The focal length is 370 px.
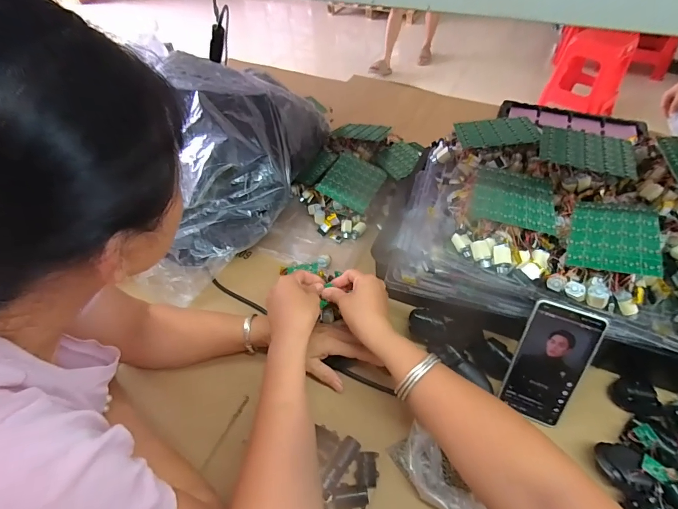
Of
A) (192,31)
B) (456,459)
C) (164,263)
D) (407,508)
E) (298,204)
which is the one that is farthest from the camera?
(192,31)

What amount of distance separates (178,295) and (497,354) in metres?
0.52

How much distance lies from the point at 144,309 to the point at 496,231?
1.651 ft

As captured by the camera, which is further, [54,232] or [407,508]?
[407,508]

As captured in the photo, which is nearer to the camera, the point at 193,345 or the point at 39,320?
the point at 39,320

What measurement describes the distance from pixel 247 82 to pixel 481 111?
0.66m

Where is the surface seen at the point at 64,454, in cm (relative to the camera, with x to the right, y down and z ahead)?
(-16.5, 12.0, 22.4)

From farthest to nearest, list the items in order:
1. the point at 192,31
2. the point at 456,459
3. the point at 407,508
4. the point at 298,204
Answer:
the point at 192,31 → the point at 298,204 → the point at 407,508 → the point at 456,459

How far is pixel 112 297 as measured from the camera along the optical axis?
0.50 m

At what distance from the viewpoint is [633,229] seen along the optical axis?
0.43 metres

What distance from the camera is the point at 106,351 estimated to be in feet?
1.31

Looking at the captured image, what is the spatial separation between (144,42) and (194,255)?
603 millimetres

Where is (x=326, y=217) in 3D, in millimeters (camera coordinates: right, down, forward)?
(-24, -74, 731)

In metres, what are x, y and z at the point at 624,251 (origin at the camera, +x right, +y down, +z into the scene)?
(0.325, -0.004, 0.408)

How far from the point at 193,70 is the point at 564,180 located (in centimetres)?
73.6

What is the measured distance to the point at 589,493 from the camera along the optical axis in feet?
0.93

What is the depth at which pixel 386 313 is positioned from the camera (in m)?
0.49

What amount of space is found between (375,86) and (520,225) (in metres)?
0.86

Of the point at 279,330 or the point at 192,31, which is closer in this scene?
the point at 279,330

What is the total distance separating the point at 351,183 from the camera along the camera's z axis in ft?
2.43

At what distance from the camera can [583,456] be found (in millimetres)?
445

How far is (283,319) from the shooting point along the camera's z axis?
0.45 m

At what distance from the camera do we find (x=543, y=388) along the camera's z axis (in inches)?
18.16
